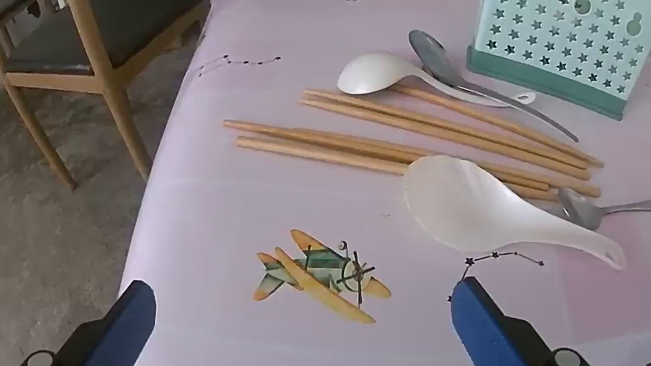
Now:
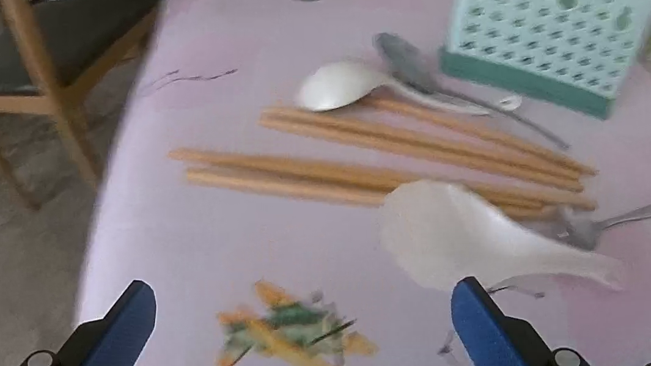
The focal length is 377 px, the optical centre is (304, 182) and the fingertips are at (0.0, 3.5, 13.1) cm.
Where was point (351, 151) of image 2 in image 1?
[381, 129]
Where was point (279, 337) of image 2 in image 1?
[308, 276]
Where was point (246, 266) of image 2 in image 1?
[283, 217]
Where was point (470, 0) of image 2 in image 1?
[493, 4]
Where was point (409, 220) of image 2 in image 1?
[428, 188]
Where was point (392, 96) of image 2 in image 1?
[420, 85]
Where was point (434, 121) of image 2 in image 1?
[456, 109]
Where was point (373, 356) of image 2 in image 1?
[387, 298]
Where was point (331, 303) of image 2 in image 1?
[353, 252]
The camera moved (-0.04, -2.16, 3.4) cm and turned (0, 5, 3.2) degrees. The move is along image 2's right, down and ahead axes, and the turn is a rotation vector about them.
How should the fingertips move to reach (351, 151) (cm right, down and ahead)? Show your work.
Match in image 1: (381, 129)
Lens distortion: small
Corrected for the turn = (381, 129) rotated by (0, -5, -3.2) degrees = (344, 126)
Disparity in y = 126 − 151 = -25 px
Pixels from centre = 126 − 182 = -56 px
Depth = (focal length × move down − pixels from centre × move ahead) / disparity = (377 × (-2.16) − (-56) × 3.4) / (-25) = (-814.32 − (-190.4)) / (-25) = -623.92 / (-25) = 25.0 cm
Right of the camera = (x − centre x) × depth / focal length = (351 − 304) × 25.0 / 377 = 3.1 cm
Down from the camera = (y − centre y) × depth / focal length = (151 − 182) × 25.0 / 377 = -2.1 cm
Offset = (right, down, depth) − fingertips = (3.1, -2.1, 25.0) − (0.0, 3.5, 13.1) = (3.1, -5.6, 11.9) cm
Would closing now pinch that exact spot? no
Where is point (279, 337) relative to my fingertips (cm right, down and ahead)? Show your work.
Match in image 1: (308, 276)
Lens distortion: too large to triangulate
Estimated depth ≈ 16.7 cm
Right of the camera ≈ -1.2 cm
Down from the camera ≈ 7.3 cm
Offset = (right, down, depth) − fingertips = (-1.2, 7.3, 16.7) − (0.0, 3.5, 13.1) = (-1.2, 3.8, 3.6) cm
Would closing now pinch that exact spot? no
